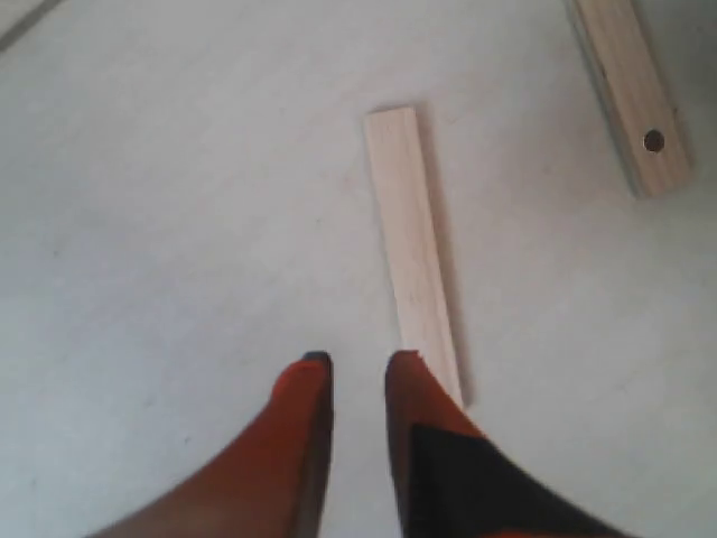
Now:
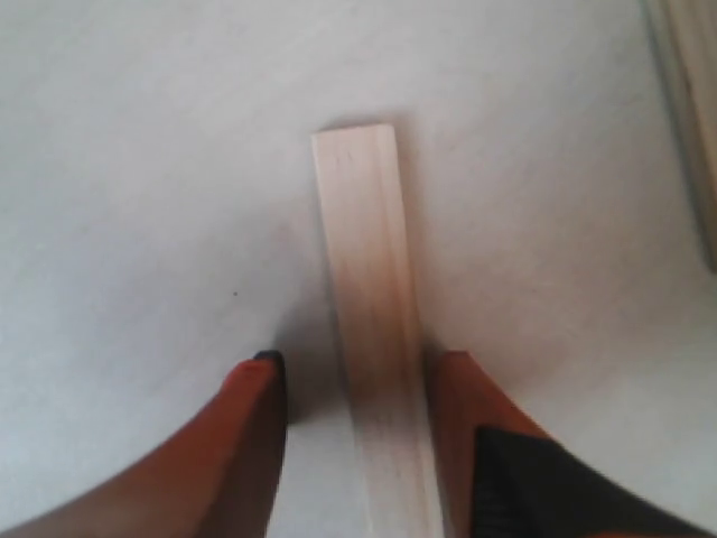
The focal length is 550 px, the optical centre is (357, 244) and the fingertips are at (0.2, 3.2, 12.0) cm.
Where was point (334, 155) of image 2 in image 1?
[379, 131]
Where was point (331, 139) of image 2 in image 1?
[376, 119]
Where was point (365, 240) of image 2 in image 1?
[401, 193]
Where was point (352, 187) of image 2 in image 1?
[391, 152]
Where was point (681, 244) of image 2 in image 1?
[612, 179]
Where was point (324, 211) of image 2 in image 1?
[374, 172]
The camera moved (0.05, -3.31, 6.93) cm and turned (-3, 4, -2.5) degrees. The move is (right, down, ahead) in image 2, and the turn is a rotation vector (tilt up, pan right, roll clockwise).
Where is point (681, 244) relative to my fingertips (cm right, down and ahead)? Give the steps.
In image 1: (612, 179)
Lens distortion: small
Without the rotation = (612, 179) rotated by (3, -4, 2.5) degrees = (571, 162)
Disparity in x = 571 - 681 = -110 px
Pixels from centre = 571 - 357 = 214 px
Depth = (focal length * move right - pixels from centre * move ahead) / disparity = (550 * 0.05 - 214 * 6.93) / (-110) = (27.5 - 1483.02) / (-110) = -1455.52 / (-110) = 13.2 cm
Right of the camera = (x - centre x) * depth / focal length = (681 - 357) * 13.2 / 550 = 7.8 cm
Down from the camera = (y - centre y) * depth / focal length = (244 - 244) * 13.2 / 550 = 0.0 cm
Offset = (right, down, depth) - fingertips = (7.8, 0.0, 13.2) - (0.2, 3.2, 12.0) = (7.6, -3.2, 1.2) cm
Is that point where the fingertips would close? no
